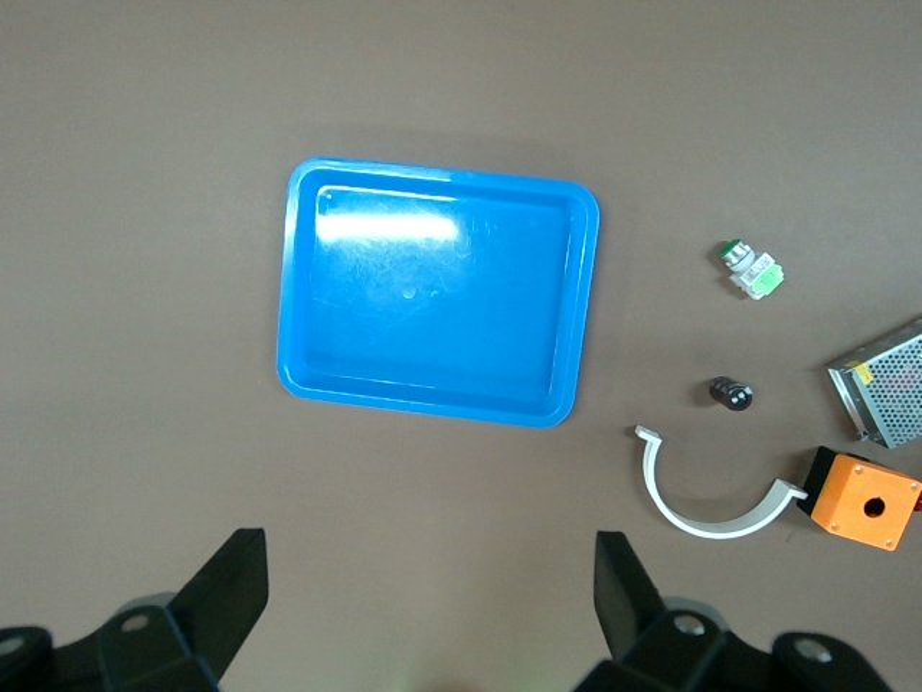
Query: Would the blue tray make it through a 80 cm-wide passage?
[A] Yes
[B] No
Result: [A] Yes
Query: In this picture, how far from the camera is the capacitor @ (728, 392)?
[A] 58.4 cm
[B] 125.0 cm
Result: [A] 58.4 cm
